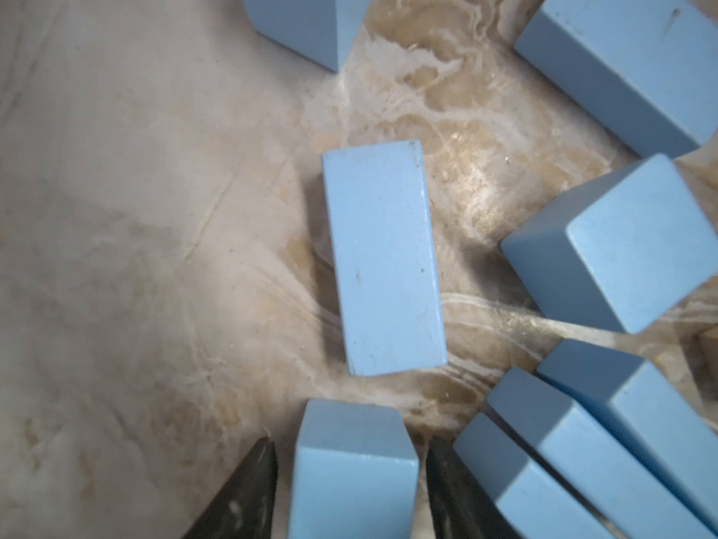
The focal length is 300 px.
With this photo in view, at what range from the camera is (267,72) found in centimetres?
10.0

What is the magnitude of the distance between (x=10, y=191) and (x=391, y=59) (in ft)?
0.424

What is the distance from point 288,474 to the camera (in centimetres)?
9.6

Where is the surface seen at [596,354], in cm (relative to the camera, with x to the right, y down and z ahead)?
(6.8, 2.3, 8.7)

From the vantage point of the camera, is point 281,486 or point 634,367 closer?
point 634,367

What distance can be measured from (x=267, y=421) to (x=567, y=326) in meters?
0.103

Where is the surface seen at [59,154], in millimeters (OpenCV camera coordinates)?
(-96, -34, 96)

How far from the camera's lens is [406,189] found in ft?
0.275

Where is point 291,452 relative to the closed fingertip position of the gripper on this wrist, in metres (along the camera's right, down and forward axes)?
(-0.020, 0.003, 0.003)

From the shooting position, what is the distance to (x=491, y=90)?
102mm

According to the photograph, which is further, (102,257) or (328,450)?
(102,257)

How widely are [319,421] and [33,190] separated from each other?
4.46 inches

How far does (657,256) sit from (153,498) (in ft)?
0.508

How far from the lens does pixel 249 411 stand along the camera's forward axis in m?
0.096

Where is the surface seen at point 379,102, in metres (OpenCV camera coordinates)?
(0.007, -0.051, 0.101)

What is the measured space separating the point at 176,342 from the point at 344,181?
0.072 meters

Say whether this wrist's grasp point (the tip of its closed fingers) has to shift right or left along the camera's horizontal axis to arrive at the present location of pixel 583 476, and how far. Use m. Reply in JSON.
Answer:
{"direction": "right", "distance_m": 0.056}

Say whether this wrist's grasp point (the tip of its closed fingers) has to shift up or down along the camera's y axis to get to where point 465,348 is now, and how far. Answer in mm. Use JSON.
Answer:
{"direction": "up", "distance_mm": 29}

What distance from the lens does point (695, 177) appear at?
104mm

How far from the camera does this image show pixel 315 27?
8.5 centimetres

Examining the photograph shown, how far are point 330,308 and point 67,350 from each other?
3.37 inches

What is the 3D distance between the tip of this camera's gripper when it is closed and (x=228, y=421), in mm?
41

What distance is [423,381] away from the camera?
0.325 feet

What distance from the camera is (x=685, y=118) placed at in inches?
3.48

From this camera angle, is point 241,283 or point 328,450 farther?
point 241,283
